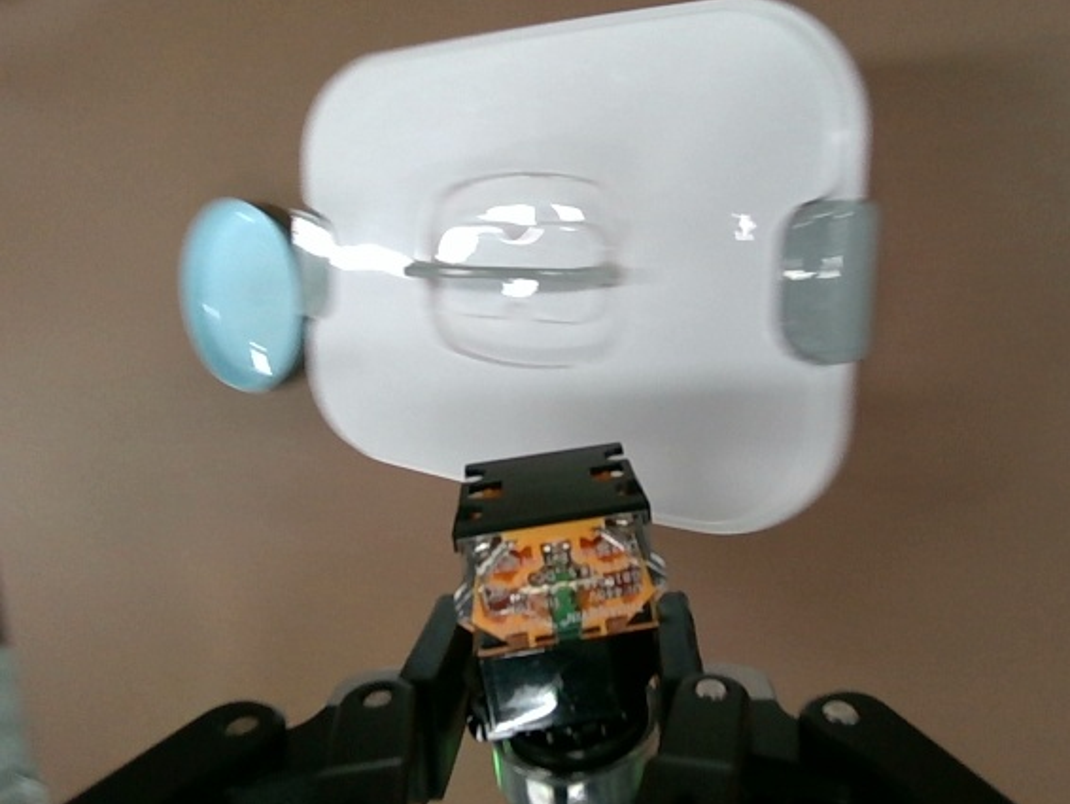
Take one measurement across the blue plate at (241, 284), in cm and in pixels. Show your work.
Physical span ≈ 18.6 cm
Opposite edges: (229, 200), (252, 389)
Apparent span = √((252 − 229)² + (389 − 200)²) = 190 px
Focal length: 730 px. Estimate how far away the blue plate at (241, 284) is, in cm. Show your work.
Distance from the camera = focal length × physical span ÷ apparent span = 730 × 18.6 ÷ 190 = 71.5 cm
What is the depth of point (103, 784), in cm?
9.6
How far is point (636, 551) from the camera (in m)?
0.138
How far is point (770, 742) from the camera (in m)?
0.109
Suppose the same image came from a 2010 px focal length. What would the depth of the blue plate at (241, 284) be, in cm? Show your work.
Distance from the camera = focal length × physical span ÷ apparent span = 2010 × 18.6 ÷ 190 = 196.8 cm
